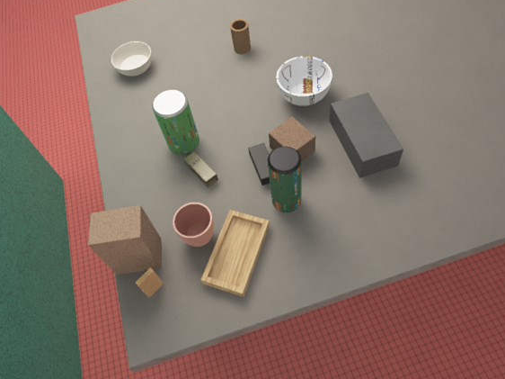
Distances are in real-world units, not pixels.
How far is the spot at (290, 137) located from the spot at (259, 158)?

7 cm

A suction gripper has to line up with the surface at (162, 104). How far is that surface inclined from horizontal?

0°

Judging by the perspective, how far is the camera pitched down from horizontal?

59°

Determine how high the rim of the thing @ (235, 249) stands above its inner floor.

1 cm

